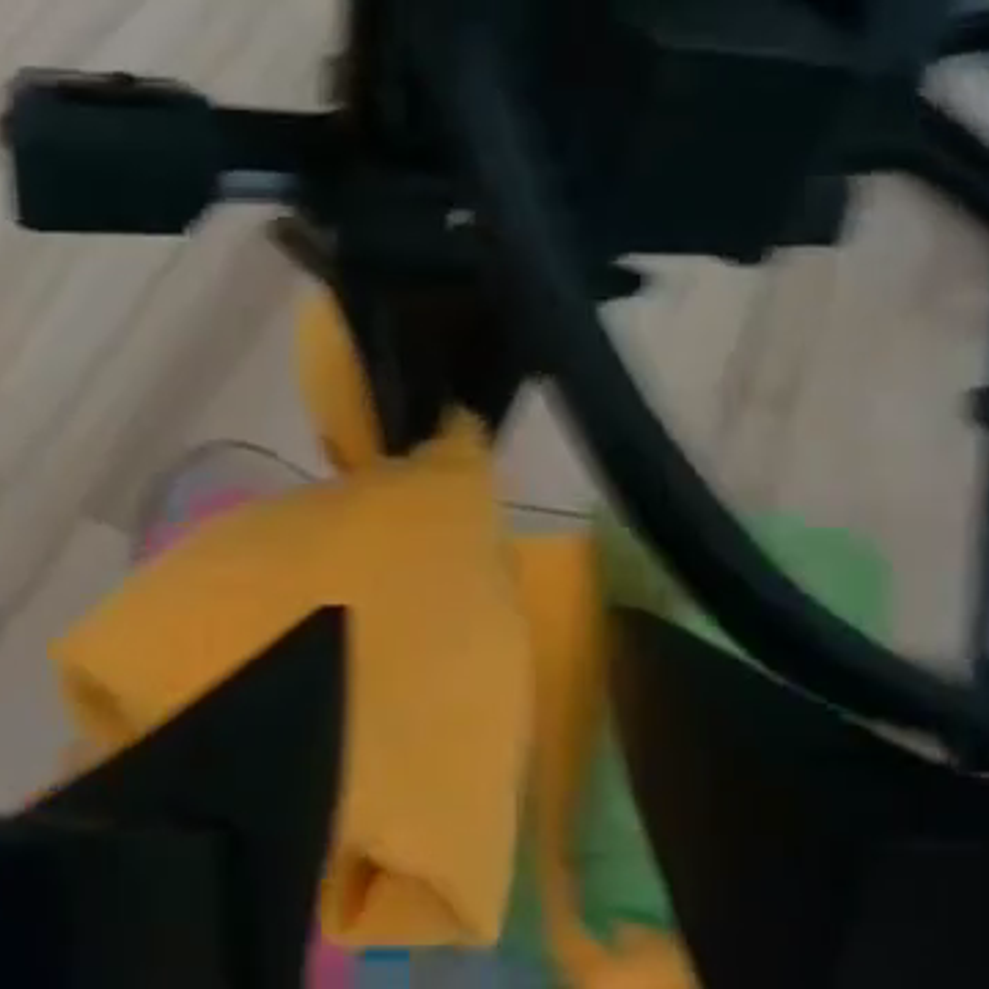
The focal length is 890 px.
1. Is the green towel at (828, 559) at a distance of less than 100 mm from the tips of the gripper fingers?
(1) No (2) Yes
1
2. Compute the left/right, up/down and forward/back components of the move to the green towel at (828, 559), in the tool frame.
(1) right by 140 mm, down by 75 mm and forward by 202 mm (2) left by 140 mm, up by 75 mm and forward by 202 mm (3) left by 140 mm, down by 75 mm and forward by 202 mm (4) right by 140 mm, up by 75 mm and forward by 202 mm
1
